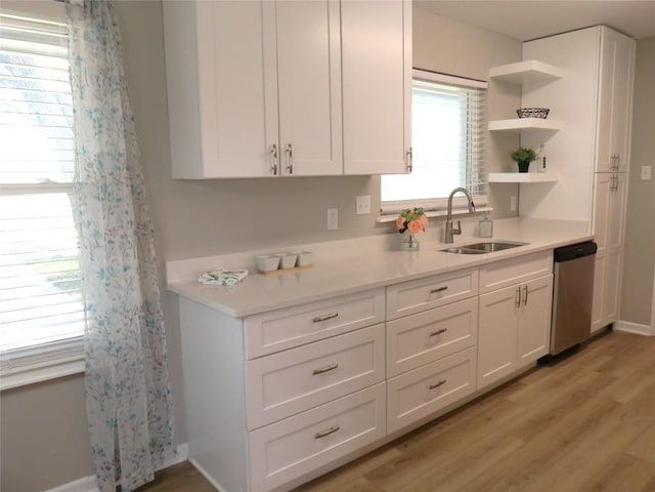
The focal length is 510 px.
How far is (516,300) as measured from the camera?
312 cm

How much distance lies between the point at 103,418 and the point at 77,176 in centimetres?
98

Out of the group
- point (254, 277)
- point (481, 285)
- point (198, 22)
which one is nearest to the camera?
point (198, 22)

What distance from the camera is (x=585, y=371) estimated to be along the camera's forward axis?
11.3ft

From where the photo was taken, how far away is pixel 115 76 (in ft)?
6.64

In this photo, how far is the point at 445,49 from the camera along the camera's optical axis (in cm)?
342

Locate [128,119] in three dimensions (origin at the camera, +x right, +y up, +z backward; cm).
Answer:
(-81, 52, -210)

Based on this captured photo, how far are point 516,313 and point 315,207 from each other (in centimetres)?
140

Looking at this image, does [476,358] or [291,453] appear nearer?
[291,453]

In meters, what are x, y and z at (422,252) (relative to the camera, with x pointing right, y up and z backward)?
(0.57, -0.04, -3.07)

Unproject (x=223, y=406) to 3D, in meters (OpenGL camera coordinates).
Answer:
(-0.42, -0.65, -2.08)

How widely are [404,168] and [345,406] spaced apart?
1271mm

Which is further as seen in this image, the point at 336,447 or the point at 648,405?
the point at 648,405

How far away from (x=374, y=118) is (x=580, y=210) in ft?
7.02

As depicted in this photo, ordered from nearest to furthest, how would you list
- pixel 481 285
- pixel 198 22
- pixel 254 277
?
pixel 198 22 < pixel 254 277 < pixel 481 285

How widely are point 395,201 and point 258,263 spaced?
1.14m

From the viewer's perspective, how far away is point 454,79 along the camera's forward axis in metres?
3.49

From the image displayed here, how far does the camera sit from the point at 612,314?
13.8ft

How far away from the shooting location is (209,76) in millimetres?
2006

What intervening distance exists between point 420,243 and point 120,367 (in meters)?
1.98

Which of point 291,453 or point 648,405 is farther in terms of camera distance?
point 648,405

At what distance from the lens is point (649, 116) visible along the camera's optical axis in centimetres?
402

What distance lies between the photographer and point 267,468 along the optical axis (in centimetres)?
202
